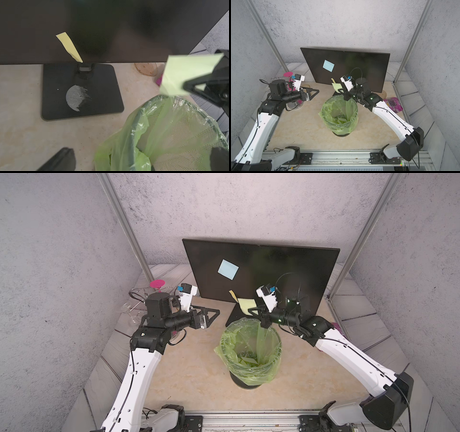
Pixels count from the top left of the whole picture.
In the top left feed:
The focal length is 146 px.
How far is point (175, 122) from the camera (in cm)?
34.7
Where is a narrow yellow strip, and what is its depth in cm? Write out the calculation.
Position in the image: (69, 46)
Endpoints: (60, 33), (80, 62)
Apparent span = √((80 − 60)² + (62 − 33)²) = 35 px
Actual span ≈ 7.3 cm
Depth = focal length × actual span ÷ apparent span = 146 × 7.3 ÷ 35 = 30.5 cm
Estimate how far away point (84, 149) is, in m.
0.404
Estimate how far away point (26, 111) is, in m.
0.386
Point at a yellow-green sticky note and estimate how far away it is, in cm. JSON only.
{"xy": [186, 73], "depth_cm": 20.8}
